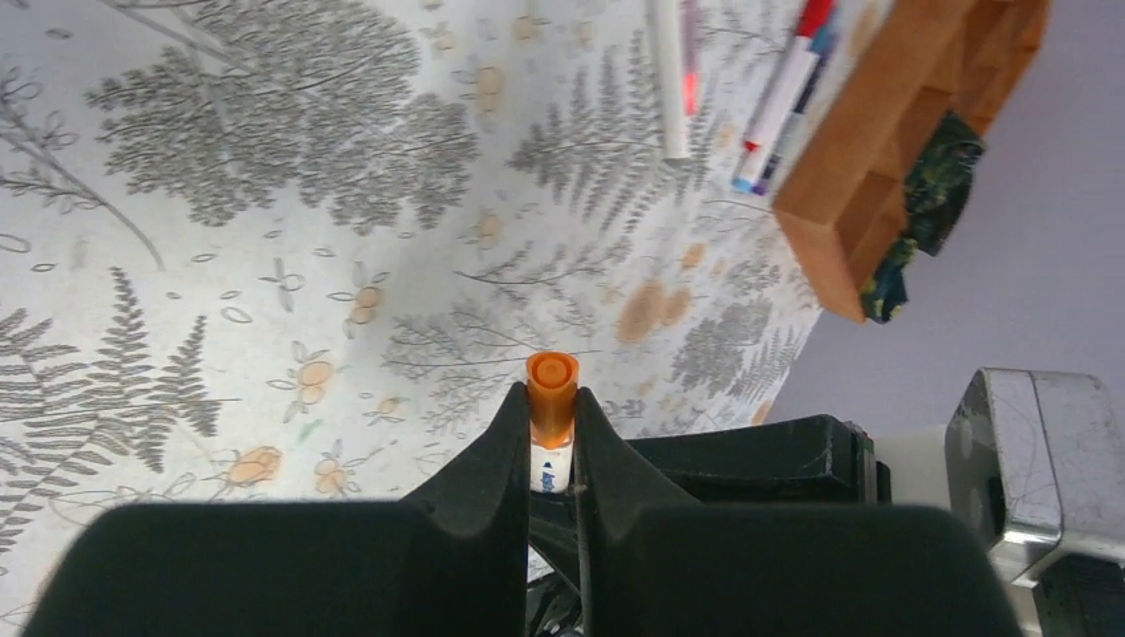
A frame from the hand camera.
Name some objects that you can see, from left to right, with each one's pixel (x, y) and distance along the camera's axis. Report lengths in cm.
- white marker: [669, 29]; 26.1 cm
- white marker: [799, 61]; 35.1 cm
- brown wooden box: [840, 210]; 40.7 cm

